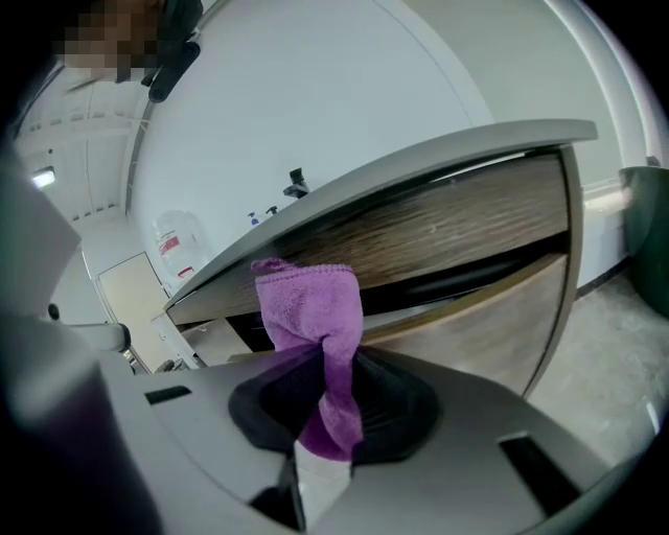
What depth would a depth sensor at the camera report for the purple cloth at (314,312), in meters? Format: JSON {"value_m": 0.10}
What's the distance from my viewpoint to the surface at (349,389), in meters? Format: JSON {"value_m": 0.09}
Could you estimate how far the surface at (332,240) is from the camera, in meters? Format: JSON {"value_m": 0.10}
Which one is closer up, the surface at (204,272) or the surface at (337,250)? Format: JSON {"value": "surface at (337,250)"}
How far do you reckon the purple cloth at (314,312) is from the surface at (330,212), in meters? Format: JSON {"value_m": 0.06}
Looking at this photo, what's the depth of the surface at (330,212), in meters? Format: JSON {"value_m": 0.09}
